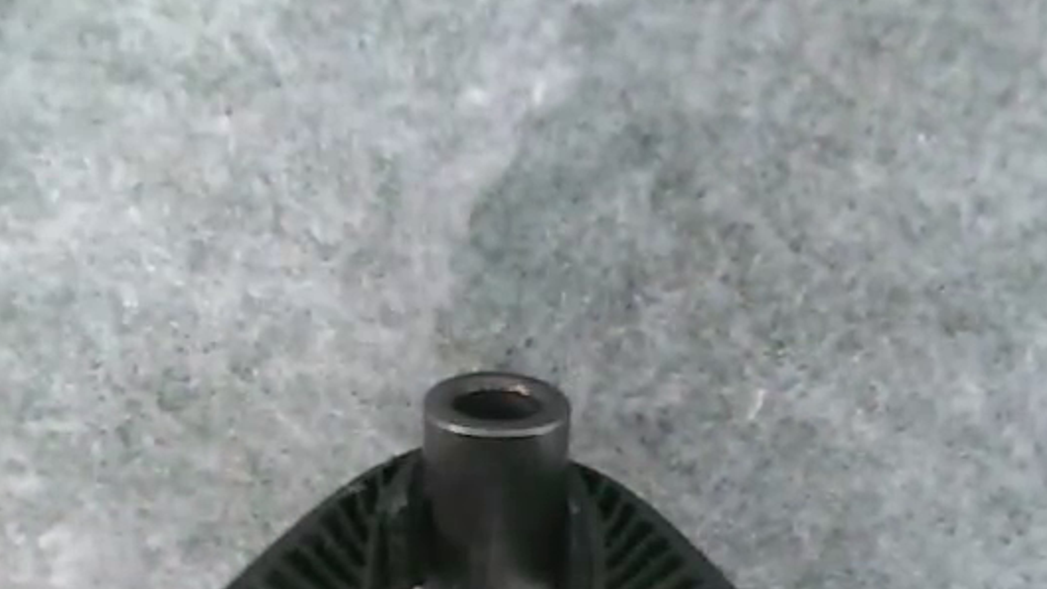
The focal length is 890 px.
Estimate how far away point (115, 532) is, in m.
0.134
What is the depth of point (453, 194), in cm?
13.0
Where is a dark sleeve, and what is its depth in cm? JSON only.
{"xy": [490, 540], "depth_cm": 11.2}
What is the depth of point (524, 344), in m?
0.134
